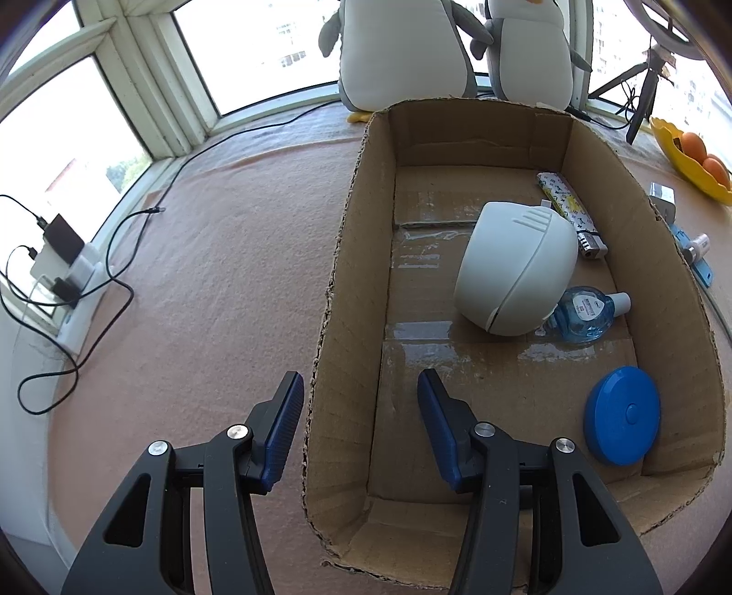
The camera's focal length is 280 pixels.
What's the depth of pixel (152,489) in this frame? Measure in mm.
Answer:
46
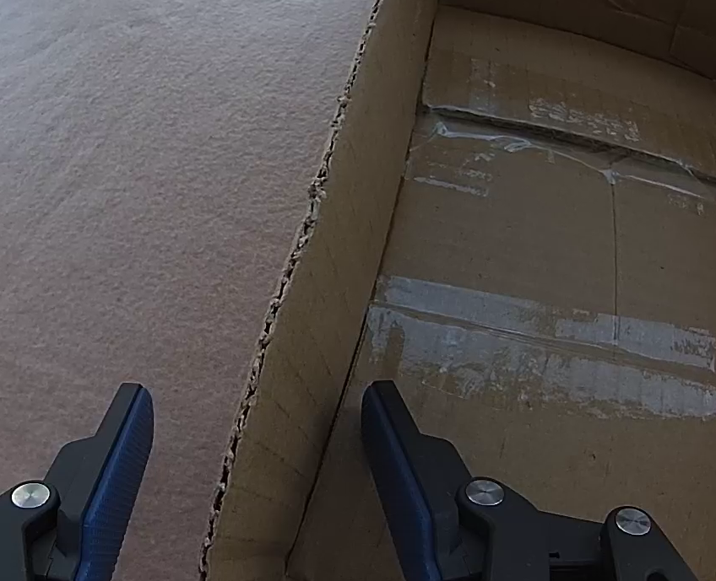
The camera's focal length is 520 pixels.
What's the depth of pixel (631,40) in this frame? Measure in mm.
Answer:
208
